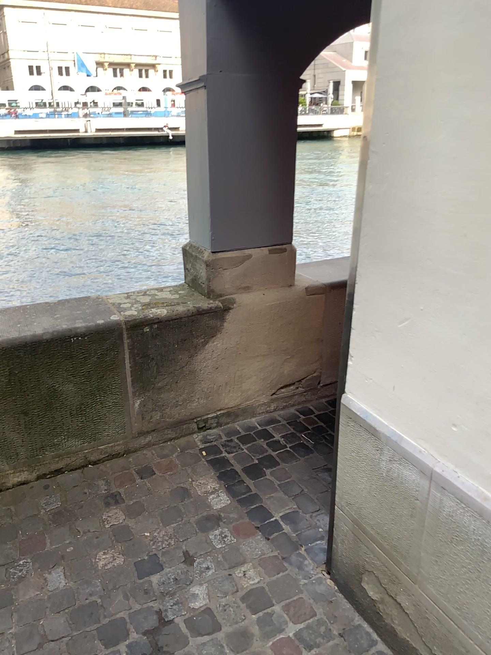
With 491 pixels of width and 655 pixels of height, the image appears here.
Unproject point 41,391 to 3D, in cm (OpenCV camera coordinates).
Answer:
(-87, 30, 232)

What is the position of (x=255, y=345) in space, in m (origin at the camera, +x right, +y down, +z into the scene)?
(0.06, 0.13, 2.80)

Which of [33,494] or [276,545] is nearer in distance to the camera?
[276,545]

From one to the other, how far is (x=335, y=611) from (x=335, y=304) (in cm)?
156

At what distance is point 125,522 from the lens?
2.18 m

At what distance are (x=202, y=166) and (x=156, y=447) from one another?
136 centimetres

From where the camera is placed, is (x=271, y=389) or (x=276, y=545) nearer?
(x=276, y=545)

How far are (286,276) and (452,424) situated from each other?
63.8 inches

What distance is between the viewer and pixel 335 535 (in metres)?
1.82

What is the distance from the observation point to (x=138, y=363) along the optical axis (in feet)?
8.22

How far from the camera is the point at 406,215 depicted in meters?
1.33

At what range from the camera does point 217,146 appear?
2432 mm

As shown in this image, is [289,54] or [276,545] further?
[289,54]

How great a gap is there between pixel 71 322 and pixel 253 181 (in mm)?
1059

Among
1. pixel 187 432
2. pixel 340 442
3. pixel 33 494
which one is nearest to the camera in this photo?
pixel 340 442

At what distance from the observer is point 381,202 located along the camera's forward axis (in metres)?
1.41

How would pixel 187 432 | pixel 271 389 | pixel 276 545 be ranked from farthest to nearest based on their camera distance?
pixel 271 389 > pixel 187 432 > pixel 276 545

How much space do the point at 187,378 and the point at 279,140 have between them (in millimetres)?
1214

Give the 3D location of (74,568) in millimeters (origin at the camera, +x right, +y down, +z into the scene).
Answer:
(-615, 894, 1964)

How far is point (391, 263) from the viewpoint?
140 centimetres

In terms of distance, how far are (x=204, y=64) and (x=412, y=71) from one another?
1311mm

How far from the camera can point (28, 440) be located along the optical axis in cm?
236

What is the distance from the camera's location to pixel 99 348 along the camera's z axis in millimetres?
2389
